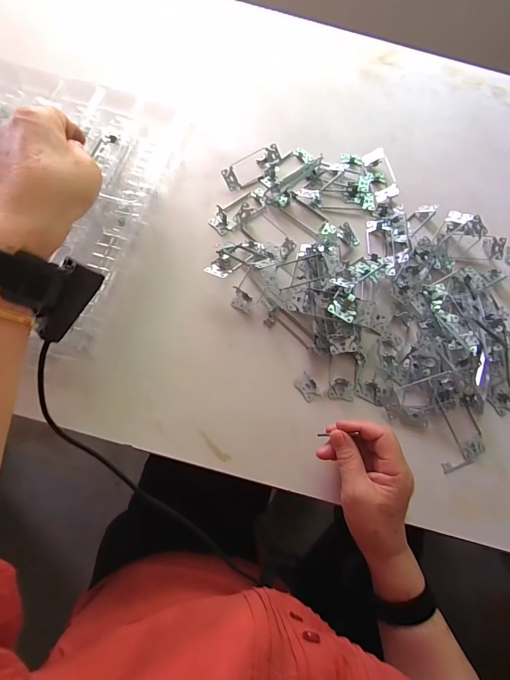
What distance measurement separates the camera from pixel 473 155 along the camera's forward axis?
25.07 inches

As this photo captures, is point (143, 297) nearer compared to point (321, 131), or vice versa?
point (143, 297)

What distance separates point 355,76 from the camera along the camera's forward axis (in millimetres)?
707

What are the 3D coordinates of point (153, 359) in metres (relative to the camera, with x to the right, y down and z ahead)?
(-0.128, 0.025, 0.467)

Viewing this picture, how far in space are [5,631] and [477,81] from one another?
3.394ft

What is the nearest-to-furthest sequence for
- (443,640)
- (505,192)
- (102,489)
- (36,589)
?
(443,640), (505,192), (36,589), (102,489)

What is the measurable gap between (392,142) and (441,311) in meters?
0.35

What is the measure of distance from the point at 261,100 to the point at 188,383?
57.5cm

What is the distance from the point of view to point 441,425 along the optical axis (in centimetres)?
46.0

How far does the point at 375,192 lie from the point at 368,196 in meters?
0.01

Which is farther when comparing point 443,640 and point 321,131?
point 321,131

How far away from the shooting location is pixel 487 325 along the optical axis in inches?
19.09

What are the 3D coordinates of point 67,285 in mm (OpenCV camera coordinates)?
(-154, -45, 303)

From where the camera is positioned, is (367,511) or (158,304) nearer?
(367,511)

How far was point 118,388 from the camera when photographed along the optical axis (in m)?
0.44

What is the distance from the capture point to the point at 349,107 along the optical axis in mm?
688

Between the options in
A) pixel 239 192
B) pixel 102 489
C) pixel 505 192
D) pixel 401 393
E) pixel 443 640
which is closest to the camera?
pixel 443 640

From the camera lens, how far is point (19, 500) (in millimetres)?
950

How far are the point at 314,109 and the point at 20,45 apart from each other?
2.129 feet

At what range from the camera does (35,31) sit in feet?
2.62

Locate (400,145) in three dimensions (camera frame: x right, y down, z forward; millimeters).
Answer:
(260, -348, 662)

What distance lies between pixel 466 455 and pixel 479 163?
19.46 inches

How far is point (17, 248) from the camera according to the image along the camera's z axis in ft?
0.81
